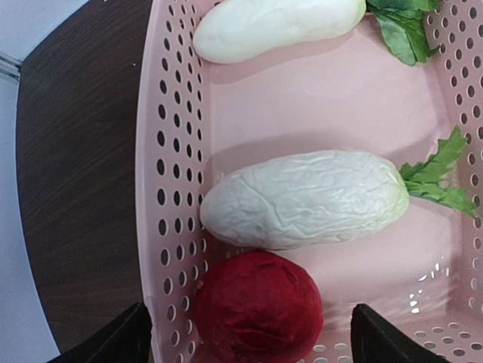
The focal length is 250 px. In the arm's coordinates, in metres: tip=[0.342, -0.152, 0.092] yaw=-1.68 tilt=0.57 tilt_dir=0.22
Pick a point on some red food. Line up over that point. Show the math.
Red food: pixel (258, 306)
Going straight down, the gripper lands at: (255, 311)
Offset right in the image ≈ 0.001 m
Offset up in the image ≈ 0.002 m
Image right, in the arm's axes = (cos(yaw), sin(yaw)) = (cos(-1.68), sin(-1.68)) = (-0.109, -0.994)
Image up, in the arm's axes = (-sin(yaw), cos(yaw)) = (0.994, -0.109)
Move = offset right * image right + offset up * image up = 0.001 * (-0.109, -0.994) + 0.002 * (0.994, -0.109) = (0.002, -0.001) m
New position = tip + move = (0.342, -0.152) + (0.002, -0.001) = (0.344, -0.153) m
Length of the move = sqrt(0.002^2 + (-0.001)^2) = 0.002 m
Lined up to begin with (within 0.02 m)? 0.002 < 0.02, so yes
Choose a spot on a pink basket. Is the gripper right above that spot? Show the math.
Pink basket: pixel (170, 190)
Going straight down, the gripper lands at: (255, 311)
Offset right in the image ≈ -0.047 m
Offset up in the image ≈ 0.056 m
Image right, in the arm's axes = (cos(yaw), sin(yaw)) = (cos(-1.68), sin(-1.68)) = (-0.109, -0.994)
Image up, in the arm's axes = (-sin(yaw), cos(yaw)) = (0.994, -0.109)
Move = offset right * image right + offset up * image up = -0.047 * (-0.109, -0.994) + 0.056 * (0.994, -0.109) = (0.061, 0.041) m
New position = tip + move = (0.342, -0.152) + (0.061, 0.041) = (0.403, -0.111) m
Length of the move = sqrt(0.061^2 + 0.041^2) = 0.073 m
Lined up (within 0.02 m)? 0.073 >= 0.02, so no
